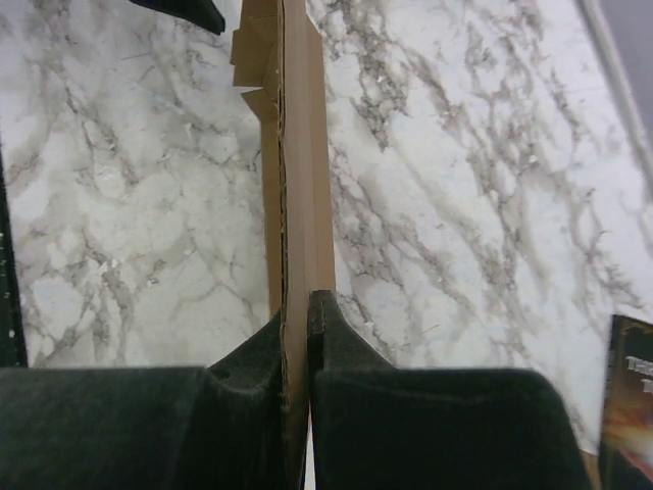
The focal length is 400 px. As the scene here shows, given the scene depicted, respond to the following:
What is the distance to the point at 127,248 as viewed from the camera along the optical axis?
384 mm

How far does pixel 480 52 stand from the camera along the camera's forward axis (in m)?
0.50

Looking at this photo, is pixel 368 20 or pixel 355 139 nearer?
pixel 355 139

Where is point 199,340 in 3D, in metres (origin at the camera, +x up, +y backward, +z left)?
(-0.088, -0.378, 0.122)

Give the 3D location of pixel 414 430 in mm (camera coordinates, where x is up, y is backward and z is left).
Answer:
(-14, -31, -7)

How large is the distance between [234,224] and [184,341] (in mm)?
122

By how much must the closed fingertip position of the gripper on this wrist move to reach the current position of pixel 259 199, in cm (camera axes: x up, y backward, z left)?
(6.7, -26.5, 6.4)

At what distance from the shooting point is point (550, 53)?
0.51m

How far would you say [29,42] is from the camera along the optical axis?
0.41m

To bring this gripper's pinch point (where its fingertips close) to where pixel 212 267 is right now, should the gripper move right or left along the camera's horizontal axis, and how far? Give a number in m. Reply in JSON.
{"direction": "left", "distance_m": 0.106}

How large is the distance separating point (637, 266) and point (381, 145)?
0.34 m

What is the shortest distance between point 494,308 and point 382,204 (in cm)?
16.5

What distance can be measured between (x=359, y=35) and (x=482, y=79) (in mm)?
158

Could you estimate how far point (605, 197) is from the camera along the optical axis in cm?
48.2

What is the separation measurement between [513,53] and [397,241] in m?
0.30

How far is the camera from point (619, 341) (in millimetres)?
437

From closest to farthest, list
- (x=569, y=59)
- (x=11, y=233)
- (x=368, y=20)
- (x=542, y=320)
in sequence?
(x=11, y=233), (x=542, y=320), (x=368, y=20), (x=569, y=59)

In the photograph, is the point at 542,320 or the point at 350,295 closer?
the point at 350,295

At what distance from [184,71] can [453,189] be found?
321 millimetres

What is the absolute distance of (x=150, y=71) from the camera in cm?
42.3

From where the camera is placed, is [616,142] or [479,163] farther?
[616,142]

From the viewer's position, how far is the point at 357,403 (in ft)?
0.11

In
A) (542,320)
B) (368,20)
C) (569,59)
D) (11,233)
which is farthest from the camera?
(569,59)

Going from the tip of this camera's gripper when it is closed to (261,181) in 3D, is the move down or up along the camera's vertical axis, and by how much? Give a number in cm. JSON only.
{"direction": "up", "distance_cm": 8.6}

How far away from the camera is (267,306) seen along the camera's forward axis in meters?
0.39

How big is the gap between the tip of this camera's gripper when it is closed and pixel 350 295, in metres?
0.26

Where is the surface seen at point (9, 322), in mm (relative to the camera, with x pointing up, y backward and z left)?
(-67, -356, 286)
